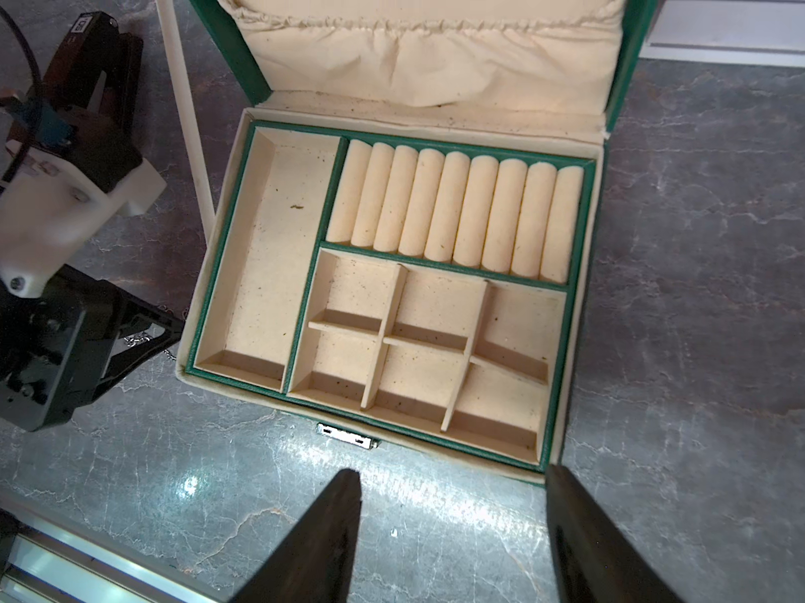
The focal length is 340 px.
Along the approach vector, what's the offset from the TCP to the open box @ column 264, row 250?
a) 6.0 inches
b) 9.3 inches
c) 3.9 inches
a
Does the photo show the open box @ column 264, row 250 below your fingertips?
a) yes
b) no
b
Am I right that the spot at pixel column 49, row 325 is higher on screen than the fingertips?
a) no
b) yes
b
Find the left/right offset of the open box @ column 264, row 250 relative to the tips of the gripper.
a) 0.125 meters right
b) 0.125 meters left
b
